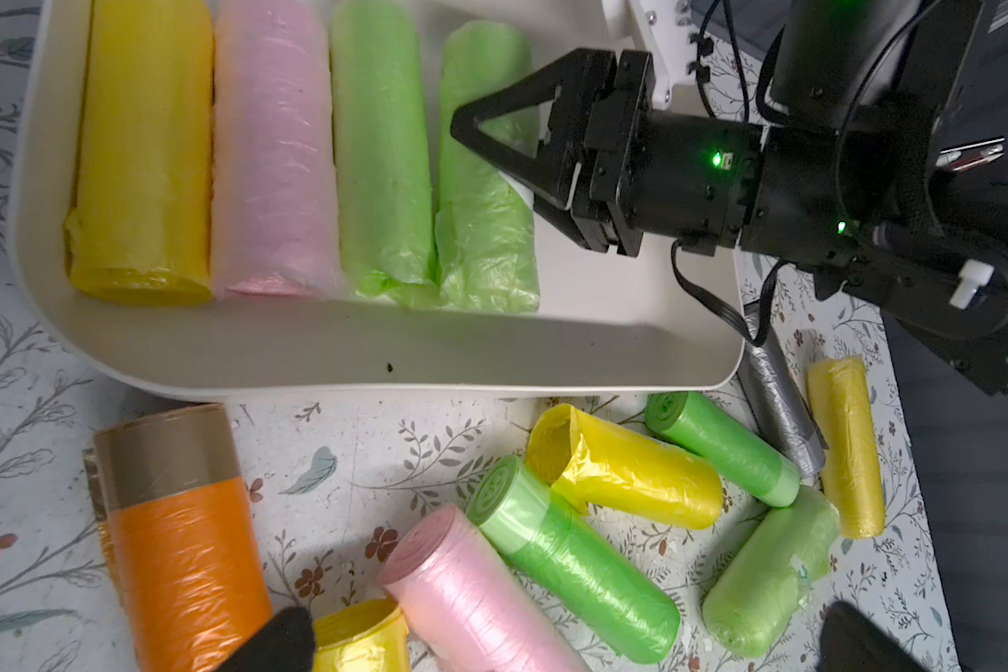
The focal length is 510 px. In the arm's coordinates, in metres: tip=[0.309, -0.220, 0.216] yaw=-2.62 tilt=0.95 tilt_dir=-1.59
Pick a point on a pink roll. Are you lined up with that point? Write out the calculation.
Pink roll: pixel (489, 634)
Where the gripper would land, going straight down: (325, 559)
Error right in the image ≈ 0.066 m
Error up in the image ≈ -0.032 m
Image right, in the arm's axes = (cos(yaw), sin(yaw)) = (cos(-2.62), sin(-2.62)) = (-0.867, -0.498)
Image up, in the arm's axes = (-sin(yaw), cos(yaw)) = (0.498, -0.867)
Move = error right × image right + error up × image up = 0.066 × (-0.867, -0.498) + (-0.032) × (0.498, -0.867) = (-0.073, -0.005) m
Target = tip + move = (0.309, -0.220) + (-0.073, -0.005) = (0.236, -0.225) m
Distance to move = √((-0.073)² + (-0.005)²) = 0.073 m
Lined up (within 0.02 m)? 0.073 ≥ 0.02, so no
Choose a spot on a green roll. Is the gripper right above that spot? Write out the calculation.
Green roll: pixel (529, 523)
Where the gripper would land, going straight down: (325, 559)
Error right in the image ≈ 0.091 m
Error up in the image ≈ 0.014 m
Image right, in the arm's axes = (cos(yaw), sin(yaw)) = (cos(-2.62), sin(-2.62)) = (-0.867, -0.498)
Image up, in the arm's axes = (-sin(yaw), cos(yaw)) = (0.498, -0.867)
Move = error right × image right + error up × image up = 0.091 × (-0.867, -0.498) + 0.014 × (0.498, -0.867) = (-0.072, -0.057) m
Target = tip + move = (0.309, -0.220) + (-0.072, -0.057) = (0.237, -0.277) m
Distance to move = √((-0.072)² + (-0.057)²) = 0.092 m
Lined up (within 0.02 m)? 0.092 ≥ 0.02, so no
